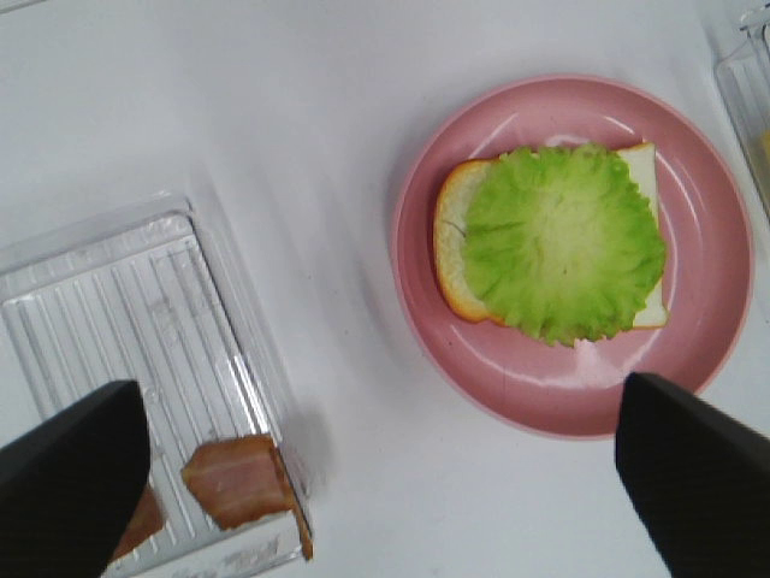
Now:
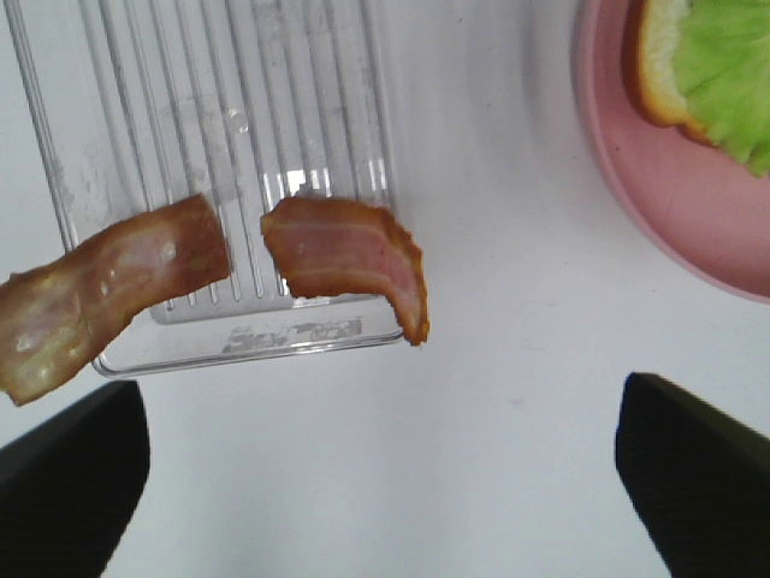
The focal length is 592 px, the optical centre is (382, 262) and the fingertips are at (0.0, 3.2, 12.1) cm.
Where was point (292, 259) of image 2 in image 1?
[214, 498]
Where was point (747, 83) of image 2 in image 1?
[522, 280]
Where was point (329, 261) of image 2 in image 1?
[245, 492]
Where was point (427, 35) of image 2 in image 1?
[287, 293]
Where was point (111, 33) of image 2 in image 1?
[39, 353]
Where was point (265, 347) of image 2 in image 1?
out of view
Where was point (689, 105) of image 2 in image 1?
[486, 305]
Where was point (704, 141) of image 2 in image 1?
[509, 327]
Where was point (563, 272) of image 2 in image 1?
[441, 449]
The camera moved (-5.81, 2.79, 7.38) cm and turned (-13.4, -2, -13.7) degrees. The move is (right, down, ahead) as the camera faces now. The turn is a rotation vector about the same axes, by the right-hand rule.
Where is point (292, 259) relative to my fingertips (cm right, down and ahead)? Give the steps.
Same point in image 1: (214, 498)
Lens distortion: small
With the camera's turn undone = (214, 498) rotated by (13.4, 2, 13.7) degrees = (213, 308)
Disparity in x = 213 - 292 = -79 px
Pixels from centre = 213 - 382 = -169 px
Depth = (focal length × move right - pixels from centre × move ahead) / disparity = (592 × (-5.81) - (-169) × 7.38) / (-79) = (-3439.52 - (-1247.22)) / (-79) = -2192.3 / (-79) = 27.8 cm
Right of the camera = (x - centre x) × depth / focal length = (292 - 382) × 27.8 / 592 = -4.2 cm
Down from the camera = (y - centre y) × depth / focal length = (259 - 262) × 27.8 / 592 = -0.1 cm
Offset = (right, down, depth) - fingertips = (-4.2, -0.1, 27.8) - (0.0, 3.2, 12.1) = (-4.2, -3.3, 15.7) cm
If I closed now, would that point be between the fingertips? no
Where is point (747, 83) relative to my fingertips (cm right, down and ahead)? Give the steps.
Same point in image 1: (522, 280)
Lens distortion: small
With the camera's turn undone = (522, 280) rotated by (13.4, 2, 13.7) degrees = (554, 177)
Disparity in x = 554 - 747 = -193 px
Pixels from centre = 554 - 382 = 172 px
Depth = (focal length × move right - pixels from centre × move ahead) / disparity = (592 × (-5.81) - 172 × 7.38) / (-193) = (-3439.52 - 1269.36) / (-193) = -4708.88 / (-193) = 24.4 cm
Right of the camera ≈ 14.9 cm
Down from the camera ≈ -7.3 cm
Offset = (right, down, depth) - fingertips = (14.9, -7.3, 24.4) - (0.0, 3.2, 12.1) = (14.9, -10.5, 12.3) cm
If I closed now, would that point be between the fingertips? no
